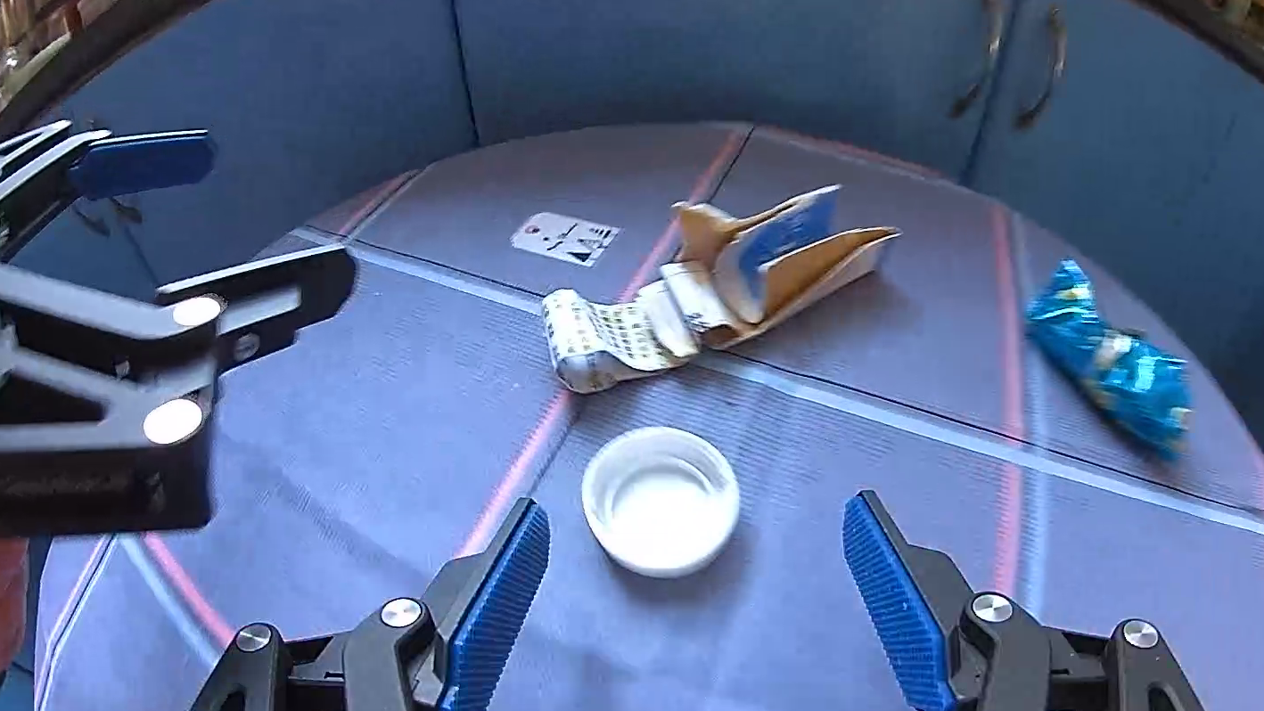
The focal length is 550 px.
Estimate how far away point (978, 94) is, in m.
0.332
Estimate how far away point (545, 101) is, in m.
0.312
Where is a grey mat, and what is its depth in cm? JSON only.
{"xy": [785, 691], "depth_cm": 11.9}
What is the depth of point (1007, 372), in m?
0.186
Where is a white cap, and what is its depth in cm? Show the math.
Location: (660, 500)
Opposite edges: (581, 502), (740, 502)
Size in pixels = 740 - 581 = 159 px
Actual size: about 4.2 cm
Depth = focal length * actual size / size in pixels = 550 * 4.2 / 159 = 14.5 cm
